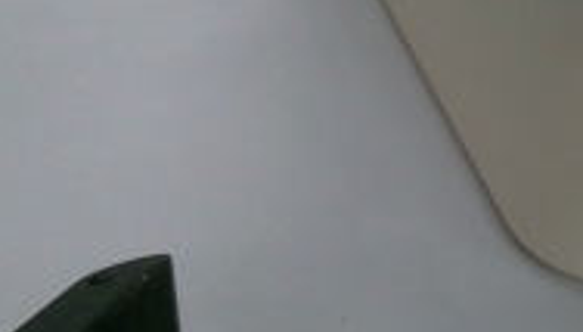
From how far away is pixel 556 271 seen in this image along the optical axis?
0.640 feet

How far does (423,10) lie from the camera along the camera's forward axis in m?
0.254

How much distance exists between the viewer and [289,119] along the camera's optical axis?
25.3 cm

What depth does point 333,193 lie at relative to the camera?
0.730ft

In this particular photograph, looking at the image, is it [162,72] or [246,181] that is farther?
[162,72]

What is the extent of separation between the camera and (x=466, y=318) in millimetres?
184

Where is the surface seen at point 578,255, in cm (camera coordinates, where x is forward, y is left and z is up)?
(18.1, -8.2, -2.5)

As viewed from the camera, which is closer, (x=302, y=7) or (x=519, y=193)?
(x=519, y=193)

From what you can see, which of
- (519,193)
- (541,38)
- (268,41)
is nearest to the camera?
(541,38)

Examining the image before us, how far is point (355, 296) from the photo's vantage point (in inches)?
7.50

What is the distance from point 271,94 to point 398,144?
54 millimetres

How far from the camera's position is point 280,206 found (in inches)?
8.60

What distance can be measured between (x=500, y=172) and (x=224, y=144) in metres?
0.095

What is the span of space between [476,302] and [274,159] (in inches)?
3.40

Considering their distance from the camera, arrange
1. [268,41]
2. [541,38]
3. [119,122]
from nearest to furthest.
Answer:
[541,38] → [119,122] → [268,41]

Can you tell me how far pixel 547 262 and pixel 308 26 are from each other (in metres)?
0.156

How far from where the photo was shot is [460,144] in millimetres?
242

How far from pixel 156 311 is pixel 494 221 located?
0.488ft

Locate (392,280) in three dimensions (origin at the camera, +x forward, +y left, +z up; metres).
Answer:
(0.194, -0.030, -0.034)

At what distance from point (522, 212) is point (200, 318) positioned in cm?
9.7

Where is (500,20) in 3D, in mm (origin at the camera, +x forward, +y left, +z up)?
(183, -58, 40)

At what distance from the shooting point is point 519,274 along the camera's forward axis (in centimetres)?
19.5
